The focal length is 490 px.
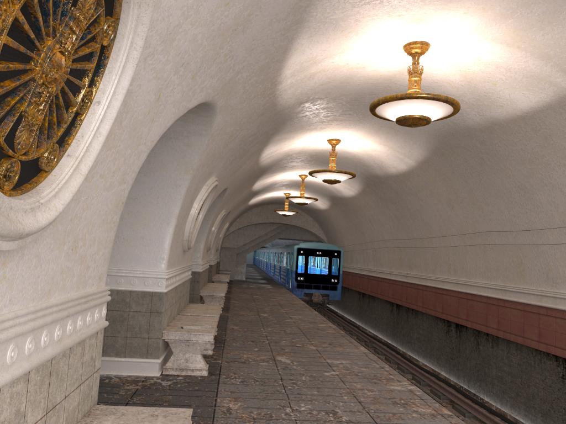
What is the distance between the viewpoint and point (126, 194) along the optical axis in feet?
10.5

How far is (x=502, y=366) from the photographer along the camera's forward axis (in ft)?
28.7

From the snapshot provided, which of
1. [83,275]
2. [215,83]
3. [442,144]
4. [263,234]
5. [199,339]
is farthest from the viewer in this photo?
[263,234]

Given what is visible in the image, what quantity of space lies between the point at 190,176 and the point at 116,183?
9.16ft

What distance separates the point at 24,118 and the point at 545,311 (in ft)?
25.9

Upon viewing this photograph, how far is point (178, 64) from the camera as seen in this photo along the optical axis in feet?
9.79

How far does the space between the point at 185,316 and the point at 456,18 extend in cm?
530

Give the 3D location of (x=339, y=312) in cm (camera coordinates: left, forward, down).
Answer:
(-253, 2214, 456)

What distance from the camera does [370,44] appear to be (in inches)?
218

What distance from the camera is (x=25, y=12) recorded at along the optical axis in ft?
6.36

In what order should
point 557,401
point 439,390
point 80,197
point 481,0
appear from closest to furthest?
point 80,197
point 481,0
point 557,401
point 439,390

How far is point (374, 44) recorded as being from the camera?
5.58 m

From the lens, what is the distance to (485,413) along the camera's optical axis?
782 centimetres

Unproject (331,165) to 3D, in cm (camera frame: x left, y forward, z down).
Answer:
(-103, 1036, -98)

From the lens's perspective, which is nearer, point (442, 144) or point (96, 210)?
point (96, 210)

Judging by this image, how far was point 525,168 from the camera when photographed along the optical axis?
720 centimetres

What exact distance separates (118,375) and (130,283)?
3.46 ft

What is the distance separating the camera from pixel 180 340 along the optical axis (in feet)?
19.3

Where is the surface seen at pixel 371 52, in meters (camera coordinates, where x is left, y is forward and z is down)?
(-1.05, 5.79, -1.89)

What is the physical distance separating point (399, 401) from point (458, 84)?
13.3 feet

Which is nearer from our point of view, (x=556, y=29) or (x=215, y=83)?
(x=215, y=83)

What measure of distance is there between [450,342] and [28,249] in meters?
10.5
